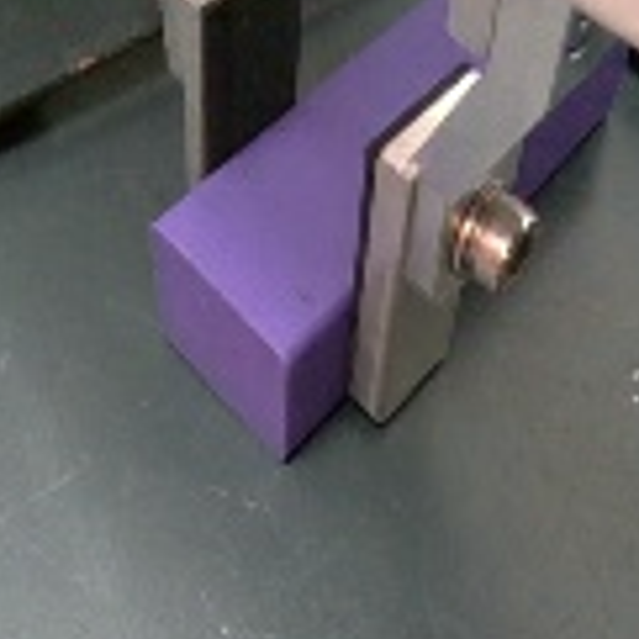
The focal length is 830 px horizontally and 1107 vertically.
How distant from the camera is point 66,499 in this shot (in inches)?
5.21

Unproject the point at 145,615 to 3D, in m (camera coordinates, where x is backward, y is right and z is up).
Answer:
(-0.122, -0.027, -0.034)

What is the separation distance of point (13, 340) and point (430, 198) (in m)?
0.080

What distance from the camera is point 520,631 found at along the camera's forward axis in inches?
4.81

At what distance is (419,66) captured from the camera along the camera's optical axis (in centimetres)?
17.7

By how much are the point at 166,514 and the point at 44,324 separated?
0.041 metres

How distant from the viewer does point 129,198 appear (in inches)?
6.77

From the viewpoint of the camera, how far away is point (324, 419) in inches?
5.59

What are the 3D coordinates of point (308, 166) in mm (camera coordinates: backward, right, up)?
(-158, -2, 21)

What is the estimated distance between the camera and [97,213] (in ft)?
0.556

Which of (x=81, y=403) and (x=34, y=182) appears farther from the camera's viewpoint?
(x=34, y=182)

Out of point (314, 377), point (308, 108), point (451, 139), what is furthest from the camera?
point (308, 108)

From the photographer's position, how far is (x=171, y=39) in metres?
0.153

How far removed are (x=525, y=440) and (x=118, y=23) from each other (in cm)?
11.0

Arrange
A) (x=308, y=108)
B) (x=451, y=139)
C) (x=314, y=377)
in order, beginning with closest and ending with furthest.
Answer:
(x=451, y=139) < (x=314, y=377) < (x=308, y=108)

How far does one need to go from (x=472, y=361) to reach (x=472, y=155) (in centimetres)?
4.2

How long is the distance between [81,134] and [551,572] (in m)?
0.120

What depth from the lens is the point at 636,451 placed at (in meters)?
0.140

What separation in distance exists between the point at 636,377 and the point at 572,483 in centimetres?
2.3

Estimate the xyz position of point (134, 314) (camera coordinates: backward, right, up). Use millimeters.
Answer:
(-155, -35, 1)

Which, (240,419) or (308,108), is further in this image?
(308,108)

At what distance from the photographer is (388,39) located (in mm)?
181

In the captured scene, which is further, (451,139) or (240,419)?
(240,419)
